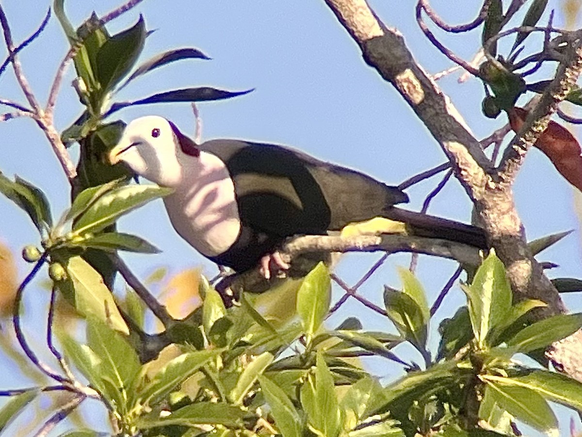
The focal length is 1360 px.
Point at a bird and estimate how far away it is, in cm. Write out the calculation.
Location: (261, 194)
Edge pixels: (110, 162), (485, 241)
Span in pixels = sqrt((485 - 110)^2 + (241 - 162)^2) = 383 px
True span ≈ 43.0 cm
Depth = focal length * true span / span in pixels = 1360 * 43.0 / 383 = 152.7 cm
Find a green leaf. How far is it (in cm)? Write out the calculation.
Location: (178, 97)
Edge pixels: (111, 105), (252, 90)
Span in pixels = sqrt((252 - 111)^2 + (105 - 90)^2) = 142 px
True span ≈ 12.8 cm
Depth = focal length * true span / span in pixels = 1360 * 12.8 / 142 = 122.6 cm
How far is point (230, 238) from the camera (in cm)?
152.3
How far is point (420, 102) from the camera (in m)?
1.18
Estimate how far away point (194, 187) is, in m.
1.51
